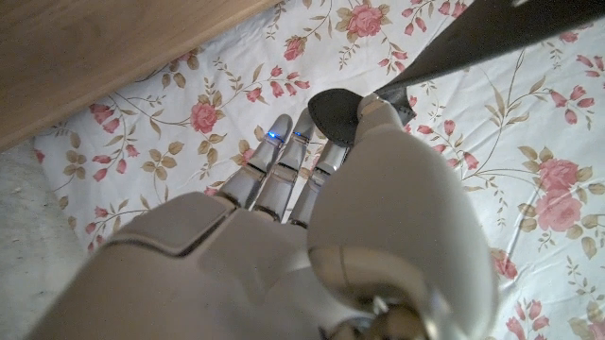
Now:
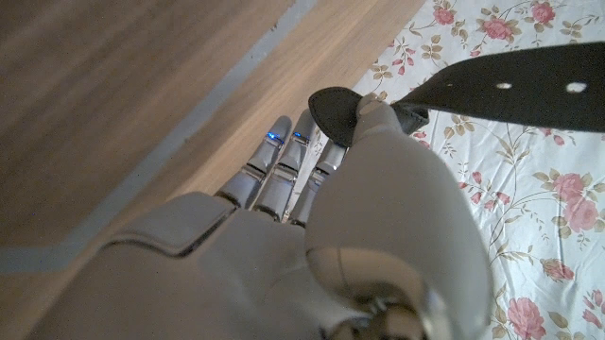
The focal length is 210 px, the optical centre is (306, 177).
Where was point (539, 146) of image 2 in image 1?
[542, 116]
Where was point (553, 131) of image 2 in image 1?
[568, 104]
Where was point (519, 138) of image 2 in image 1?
[521, 98]
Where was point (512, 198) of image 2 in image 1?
[481, 165]
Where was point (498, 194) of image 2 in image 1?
[466, 154]
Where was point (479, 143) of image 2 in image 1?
[469, 88]
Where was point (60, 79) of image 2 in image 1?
out of view
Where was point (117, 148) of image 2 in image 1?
out of view
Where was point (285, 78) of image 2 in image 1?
out of view
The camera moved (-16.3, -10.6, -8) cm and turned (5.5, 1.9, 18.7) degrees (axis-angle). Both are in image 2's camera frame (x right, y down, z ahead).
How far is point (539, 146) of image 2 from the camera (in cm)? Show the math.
Same point in image 1: (542, 116)
Lens distortion: small
Without the rotation = (542, 116) rotated by (-5.5, -1.9, -18.7) degrees = (492, 73)
Disparity in y = 73 - 146 = -73 px
Pixels from centre = 73 - 177 = -104 px
Depth = (focal length * move down - pixels from centre * move ahead) / disparity = (210 * (-10.6) - (-104) * (-8)) / (-73) = (-2226 - 832) / (-73) = -3058 / (-73) = 41.9 cm
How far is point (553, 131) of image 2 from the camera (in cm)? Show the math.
Same point in image 1: (568, 104)
Lens distortion: small
Without the rotation = (568, 104) rotated by (-5.5, -1.9, -18.7) degrees = (510, 56)
Disparity in y = 56 - 131 = -75 px
Pixels from centre = 56 - 177 = -121 px
Depth = (focal length * move down - pixels from centre * move ahead) / disparity = (210 * (-10.6) - (-121) * (-8)) / (-75) = (-2226 - 968) / (-75) = -3194 / (-75) = 42.6 cm
